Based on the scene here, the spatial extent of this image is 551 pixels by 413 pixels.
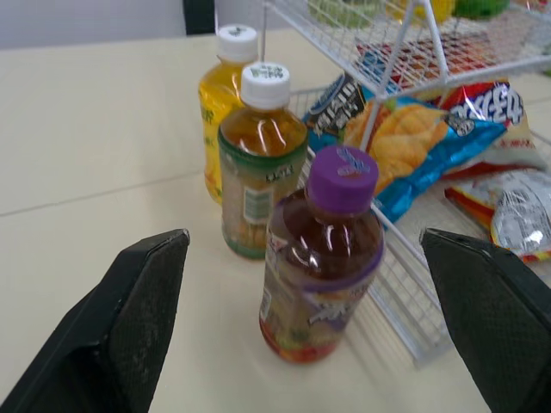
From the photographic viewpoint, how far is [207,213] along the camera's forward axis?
1.080ft

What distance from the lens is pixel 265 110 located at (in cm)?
20.8

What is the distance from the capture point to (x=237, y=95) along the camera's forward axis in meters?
0.258

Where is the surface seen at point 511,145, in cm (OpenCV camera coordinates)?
(23.3, -6.1, 33.3)

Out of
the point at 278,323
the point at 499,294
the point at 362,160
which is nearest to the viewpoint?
the point at 499,294

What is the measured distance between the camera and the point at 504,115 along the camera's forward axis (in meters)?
0.328

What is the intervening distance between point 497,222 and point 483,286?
0.931 ft

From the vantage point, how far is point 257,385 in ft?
0.747

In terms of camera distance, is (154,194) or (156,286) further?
(154,194)

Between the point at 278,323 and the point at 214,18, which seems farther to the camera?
the point at 214,18

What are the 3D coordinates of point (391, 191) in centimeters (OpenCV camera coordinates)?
(9.7, -1.4, 28.8)

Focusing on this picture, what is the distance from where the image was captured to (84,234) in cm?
30.3

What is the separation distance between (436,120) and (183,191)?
0.798ft

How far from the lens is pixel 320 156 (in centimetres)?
15.3

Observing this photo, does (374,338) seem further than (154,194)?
No

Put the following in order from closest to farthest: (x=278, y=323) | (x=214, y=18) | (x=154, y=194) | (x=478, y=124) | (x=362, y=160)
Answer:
1. (x=362, y=160)
2. (x=278, y=323)
3. (x=478, y=124)
4. (x=154, y=194)
5. (x=214, y=18)

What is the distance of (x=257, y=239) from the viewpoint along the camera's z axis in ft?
0.907

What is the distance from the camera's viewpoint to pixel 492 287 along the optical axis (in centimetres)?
7.1

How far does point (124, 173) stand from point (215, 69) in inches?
6.58

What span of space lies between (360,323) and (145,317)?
223 millimetres

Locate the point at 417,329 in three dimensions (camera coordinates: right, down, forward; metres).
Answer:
(0.108, 0.095, 0.260)

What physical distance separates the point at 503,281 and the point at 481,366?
22 mm

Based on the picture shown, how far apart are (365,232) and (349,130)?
167 millimetres
